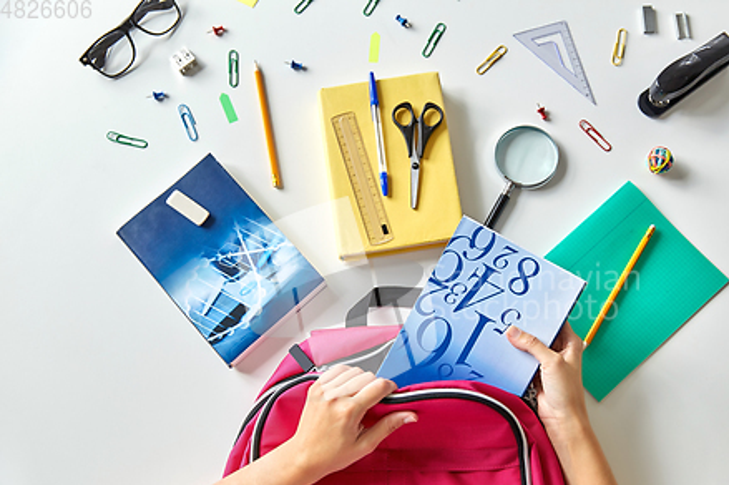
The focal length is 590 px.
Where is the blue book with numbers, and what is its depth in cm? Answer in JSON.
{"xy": [480, 313], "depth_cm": 63.7}
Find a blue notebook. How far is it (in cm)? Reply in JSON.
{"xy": [221, 261], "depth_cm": 69.4}
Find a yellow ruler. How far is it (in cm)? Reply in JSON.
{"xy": [362, 178], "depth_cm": 69.5}
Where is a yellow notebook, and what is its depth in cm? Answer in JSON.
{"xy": [397, 200], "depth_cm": 69.2}
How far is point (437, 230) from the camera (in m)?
0.687
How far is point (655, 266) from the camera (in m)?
0.703
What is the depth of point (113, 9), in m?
0.741
